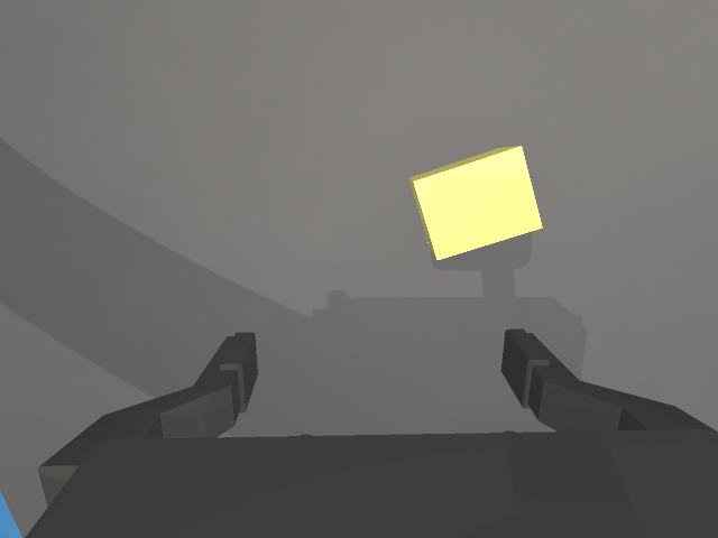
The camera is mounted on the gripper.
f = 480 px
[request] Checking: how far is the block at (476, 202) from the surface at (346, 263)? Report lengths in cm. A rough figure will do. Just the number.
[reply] 8
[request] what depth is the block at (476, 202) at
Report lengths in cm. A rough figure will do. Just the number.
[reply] 20
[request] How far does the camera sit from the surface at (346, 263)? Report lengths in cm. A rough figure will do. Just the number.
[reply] 25
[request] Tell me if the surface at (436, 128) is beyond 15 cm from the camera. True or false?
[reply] true
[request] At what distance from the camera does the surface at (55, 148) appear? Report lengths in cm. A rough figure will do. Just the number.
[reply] 24
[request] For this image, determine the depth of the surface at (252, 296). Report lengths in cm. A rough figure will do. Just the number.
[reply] 26
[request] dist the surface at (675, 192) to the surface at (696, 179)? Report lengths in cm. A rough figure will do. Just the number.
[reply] 1
